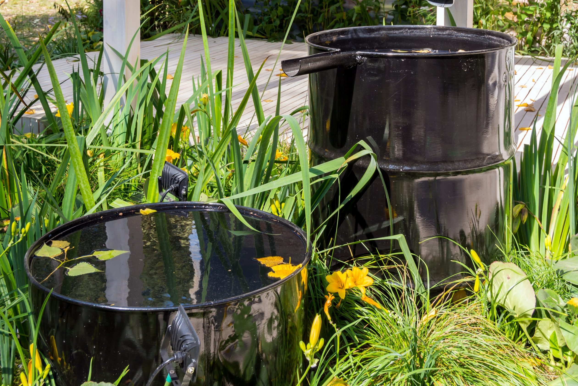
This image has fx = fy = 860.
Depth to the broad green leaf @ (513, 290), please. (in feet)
~6.7 ft.
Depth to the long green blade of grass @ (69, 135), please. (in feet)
~6.4 ft.
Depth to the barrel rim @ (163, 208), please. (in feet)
~6.2 ft.
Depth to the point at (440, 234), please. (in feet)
~6.8 ft.
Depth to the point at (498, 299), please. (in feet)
~6.8 ft.
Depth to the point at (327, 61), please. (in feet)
~6.3 ft.
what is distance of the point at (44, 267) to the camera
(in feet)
~5.4 ft.
